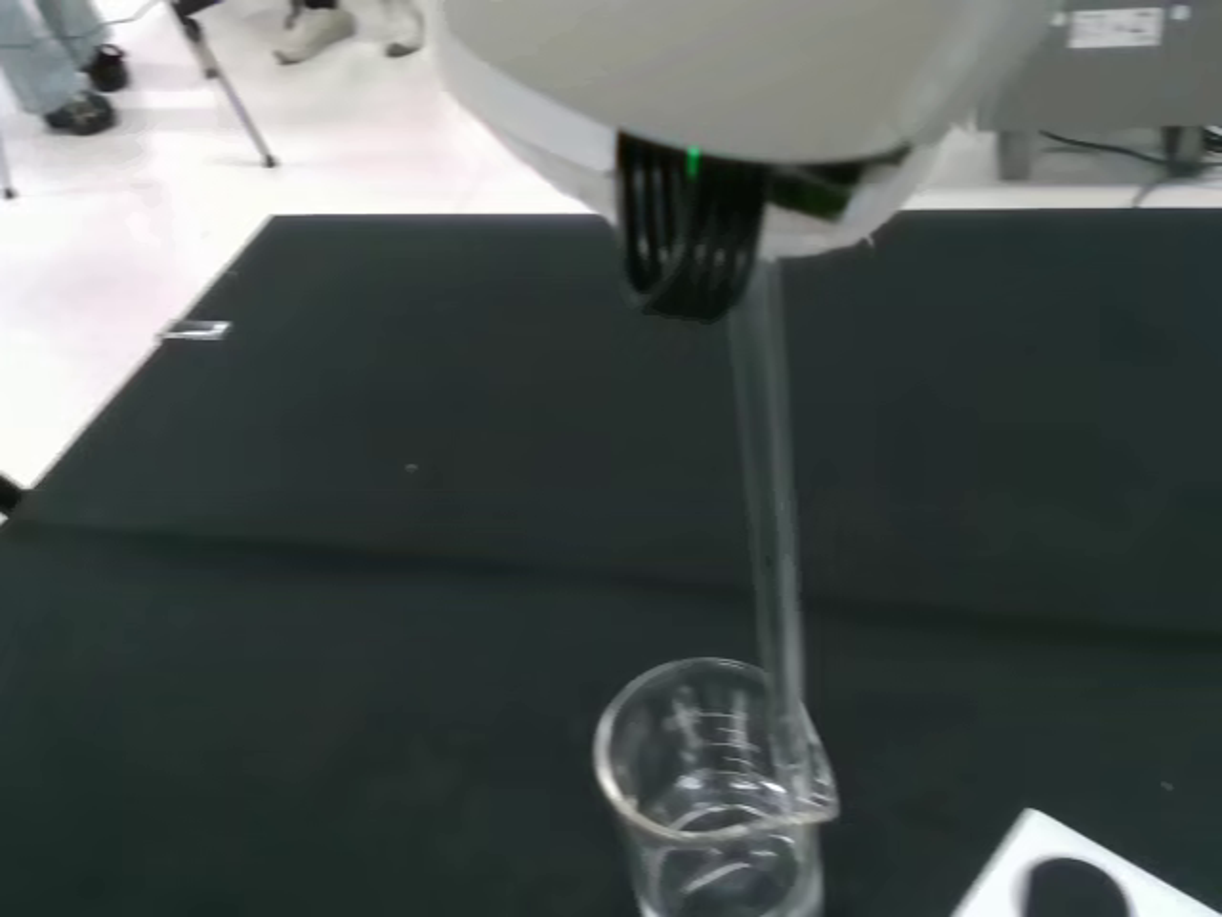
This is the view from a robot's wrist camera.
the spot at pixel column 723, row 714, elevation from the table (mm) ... 74
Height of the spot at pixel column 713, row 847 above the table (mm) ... 95
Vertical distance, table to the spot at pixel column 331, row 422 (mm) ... 0
